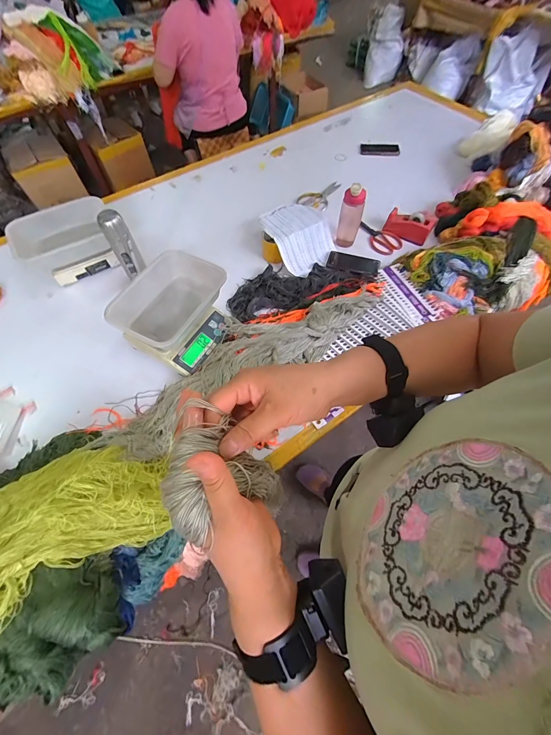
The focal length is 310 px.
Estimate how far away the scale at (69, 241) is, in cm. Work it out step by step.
Edge pixels: (6, 239), (107, 207)
Physical size ≈ 32.6 cm
Apparent size = √((107 − 6)² + (239 − 207)²) = 106 px
Distance = focal length × physical size / apparent size = 310 × 32.6 / 106 = 95.3 cm
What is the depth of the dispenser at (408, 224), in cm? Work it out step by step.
Edge pixels: (387, 216), (430, 233)
Physical size ≈ 15.5 cm
Apparent size = √((430 − 387)² + (233 − 216)²) = 46 px
Distance = focal length × physical size / apparent size = 310 × 15.5 / 46 = 104.5 cm
